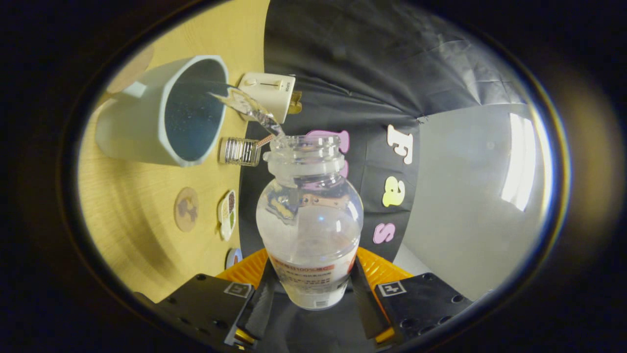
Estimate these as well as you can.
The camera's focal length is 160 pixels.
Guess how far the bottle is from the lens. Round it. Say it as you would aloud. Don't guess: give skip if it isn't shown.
Eight centimetres.
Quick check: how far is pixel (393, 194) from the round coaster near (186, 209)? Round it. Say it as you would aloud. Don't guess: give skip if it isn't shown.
One hundred twenty-nine centimetres.
